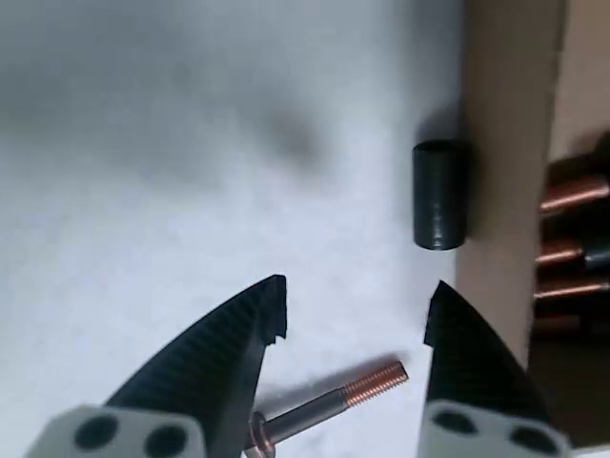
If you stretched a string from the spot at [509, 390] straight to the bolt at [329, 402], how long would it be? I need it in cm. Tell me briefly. About 11.1 cm, straight-line.
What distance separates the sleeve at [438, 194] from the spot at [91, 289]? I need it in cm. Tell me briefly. Straight line: 13.1 cm.
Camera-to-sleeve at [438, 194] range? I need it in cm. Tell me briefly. 14.4 cm or so.
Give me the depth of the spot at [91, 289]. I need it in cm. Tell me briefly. Its depth is about 16.2 cm.
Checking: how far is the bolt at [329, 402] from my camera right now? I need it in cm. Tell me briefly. Around 18.3 cm.
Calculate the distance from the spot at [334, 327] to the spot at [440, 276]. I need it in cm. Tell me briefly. It's about 4.8 cm.
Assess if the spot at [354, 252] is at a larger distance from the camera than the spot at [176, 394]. Yep.
